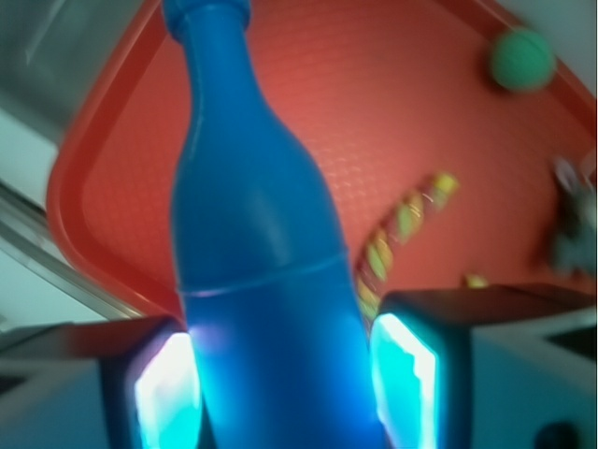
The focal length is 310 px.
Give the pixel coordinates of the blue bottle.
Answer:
(261, 243)

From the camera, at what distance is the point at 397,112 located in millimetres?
200

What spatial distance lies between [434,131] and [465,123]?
23 millimetres

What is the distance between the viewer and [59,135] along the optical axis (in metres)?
0.20

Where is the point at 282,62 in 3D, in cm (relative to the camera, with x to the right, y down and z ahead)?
(-0.1, -10.8, 19.7)

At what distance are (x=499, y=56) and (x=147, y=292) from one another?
10.62 inches

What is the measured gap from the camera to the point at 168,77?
19.7 centimetres

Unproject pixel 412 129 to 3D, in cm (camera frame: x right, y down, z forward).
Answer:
(8.5, -6.6, 20.1)

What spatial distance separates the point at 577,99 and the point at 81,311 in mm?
385

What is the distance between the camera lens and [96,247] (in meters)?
0.21

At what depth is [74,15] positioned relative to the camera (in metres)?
0.19

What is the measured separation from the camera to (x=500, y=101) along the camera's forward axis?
198mm

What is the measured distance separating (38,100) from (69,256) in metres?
0.11

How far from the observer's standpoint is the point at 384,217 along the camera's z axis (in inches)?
8.07

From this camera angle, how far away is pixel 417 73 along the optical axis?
0.647 feet
